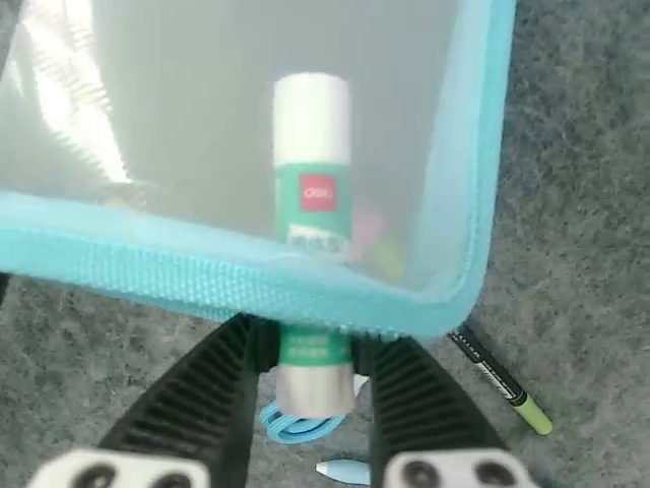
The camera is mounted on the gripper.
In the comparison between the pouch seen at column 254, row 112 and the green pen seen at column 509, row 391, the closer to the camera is the pouch.
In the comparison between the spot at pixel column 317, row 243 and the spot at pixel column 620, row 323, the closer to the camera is the spot at pixel column 317, row 243.
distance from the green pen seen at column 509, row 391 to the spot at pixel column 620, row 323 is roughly 6.5 cm
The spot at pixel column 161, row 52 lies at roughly 18.4 cm from the camera.
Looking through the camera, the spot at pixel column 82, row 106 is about 18.8 cm away.
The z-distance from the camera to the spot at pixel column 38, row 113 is 19.5 cm.
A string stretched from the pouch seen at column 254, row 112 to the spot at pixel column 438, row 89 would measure 7.9 cm.
